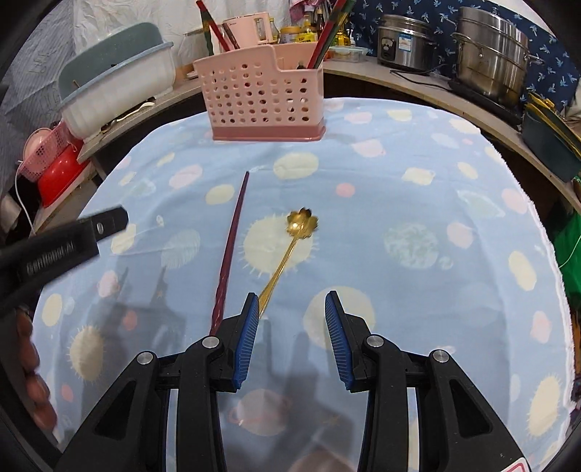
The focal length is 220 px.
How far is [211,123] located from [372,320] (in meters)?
0.360

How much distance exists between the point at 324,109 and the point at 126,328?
43.4 cm

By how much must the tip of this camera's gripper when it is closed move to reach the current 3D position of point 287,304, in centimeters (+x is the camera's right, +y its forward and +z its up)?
(-0.5, 3.5, -0.8)

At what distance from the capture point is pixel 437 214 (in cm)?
19.1

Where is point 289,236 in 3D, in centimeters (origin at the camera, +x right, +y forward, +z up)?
(-0.3, 20.0, 0.6)

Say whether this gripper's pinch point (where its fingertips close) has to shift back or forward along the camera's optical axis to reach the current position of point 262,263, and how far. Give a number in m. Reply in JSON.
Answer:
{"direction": "forward", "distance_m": 0.057}

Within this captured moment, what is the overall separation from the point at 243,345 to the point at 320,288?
9.4cm

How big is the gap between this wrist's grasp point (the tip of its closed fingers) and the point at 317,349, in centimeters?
4.0

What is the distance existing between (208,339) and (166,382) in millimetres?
26

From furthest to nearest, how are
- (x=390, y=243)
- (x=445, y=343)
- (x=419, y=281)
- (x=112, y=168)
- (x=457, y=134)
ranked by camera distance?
1. (x=112, y=168)
2. (x=457, y=134)
3. (x=390, y=243)
4. (x=419, y=281)
5. (x=445, y=343)

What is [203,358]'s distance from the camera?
68mm

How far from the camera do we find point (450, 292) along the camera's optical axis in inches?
5.73

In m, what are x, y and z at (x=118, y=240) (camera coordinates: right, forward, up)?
(-0.221, 0.224, 0.005)

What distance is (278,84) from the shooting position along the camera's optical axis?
0.781ft

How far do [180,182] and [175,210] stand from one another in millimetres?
54

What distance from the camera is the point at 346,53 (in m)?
0.644

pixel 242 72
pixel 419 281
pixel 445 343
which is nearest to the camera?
pixel 445 343

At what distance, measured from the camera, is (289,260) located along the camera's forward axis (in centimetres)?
18.6

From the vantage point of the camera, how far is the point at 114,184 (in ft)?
1.007

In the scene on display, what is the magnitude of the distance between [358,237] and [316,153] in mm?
137

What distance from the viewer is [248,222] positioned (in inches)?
8.45

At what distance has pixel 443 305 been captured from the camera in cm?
14.1

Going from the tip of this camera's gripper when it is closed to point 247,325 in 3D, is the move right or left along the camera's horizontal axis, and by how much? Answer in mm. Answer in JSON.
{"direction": "left", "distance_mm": 21}

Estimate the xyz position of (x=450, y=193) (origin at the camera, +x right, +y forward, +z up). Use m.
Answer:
(0.179, 0.204, 0.057)

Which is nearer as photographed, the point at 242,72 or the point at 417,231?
the point at 417,231

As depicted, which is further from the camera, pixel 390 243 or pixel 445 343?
pixel 390 243

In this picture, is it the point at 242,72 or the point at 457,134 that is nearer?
the point at 242,72
